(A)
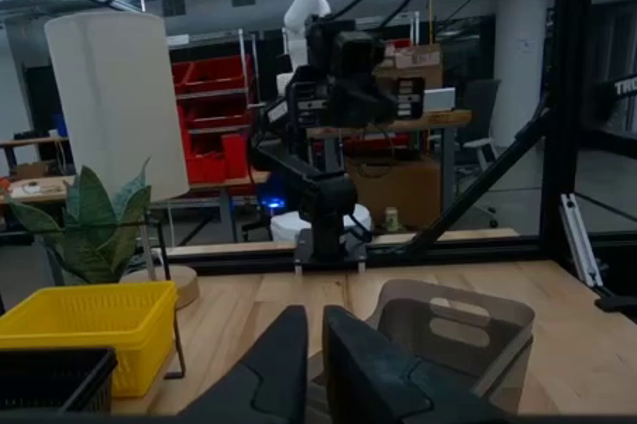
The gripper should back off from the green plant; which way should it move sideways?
right
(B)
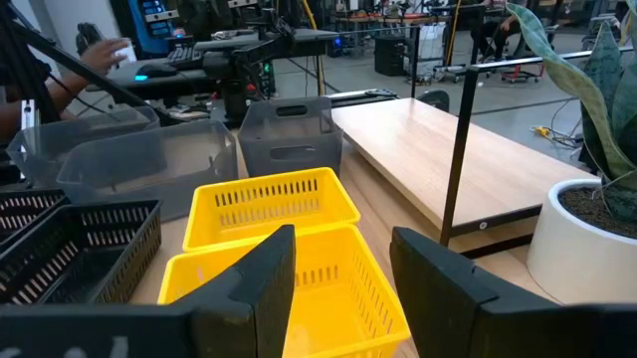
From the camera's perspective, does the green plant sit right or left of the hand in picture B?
right
